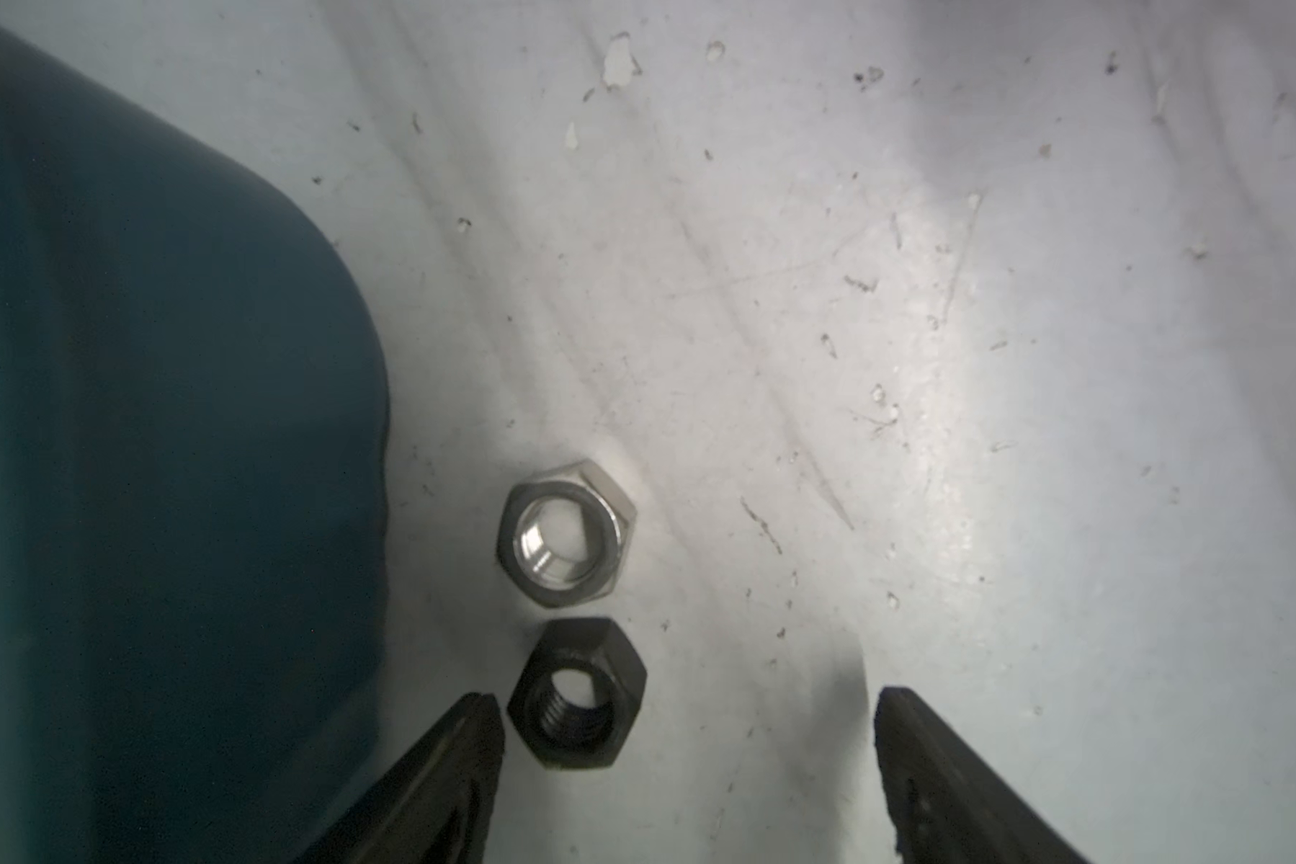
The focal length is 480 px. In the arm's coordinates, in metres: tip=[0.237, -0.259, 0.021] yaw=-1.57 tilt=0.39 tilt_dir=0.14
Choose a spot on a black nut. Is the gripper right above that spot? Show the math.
Black nut: at (577, 693)
Going straight down, the gripper lands at: (669, 685)
Gap right in the image ≈ -0.019 m
Gap up in the image ≈ -0.001 m
Image right, in the arm's axes = (cos(yaw), sin(yaw)) = (cos(-1.57), sin(-1.57)) = (0.001, -1.000)
Image up, in the arm's axes = (-sin(yaw), cos(yaw)) = (1.000, 0.001)
Move = gap right · image right + gap up · image up = -0.019 · (0.001, -1.000) + (-0.001) · (1.000, 0.001) = (-0.001, 0.019) m
Goal = tip + move = (0.237, -0.259) + (-0.001, 0.019) = (0.236, -0.240) m
Length of the move = √((-0.001)² + 0.019²) = 0.019 m
Lined up (within 0.02 m)? 0.019 < 0.02, so yes
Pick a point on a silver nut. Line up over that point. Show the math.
Silver nut: at (567, 533)
Going straight down, the gripper lands at: (669, 685)
Gap right in the image ≈ -0.020 m
Gap up in the image ≈ 0.032 m
Image right, in the arm's axes = (cos(yaw), sin(yaw)) = (cos(-1.57), sin(-1.57)) = (0.001, -1.000)
Image up, in the arm's axes = (-sin(yaw), cos(yaw)) = (1.000, 0.001)
Move = gap right · image right + gap up · image up = -0.020 · (0.001, -1.000) + 0.032 · (1.000, 0.001) = (0.032, 0.020) m
Goal = tip + move = (0.237, -0.259) + (0.032, 0.020) = (0.269, -0.239) m
Length of the move = √(0.032² + 0.020²) = 0.038 m
Lined up before the move (within 0.02 m)? 0.038 ≥ 0.02, so no
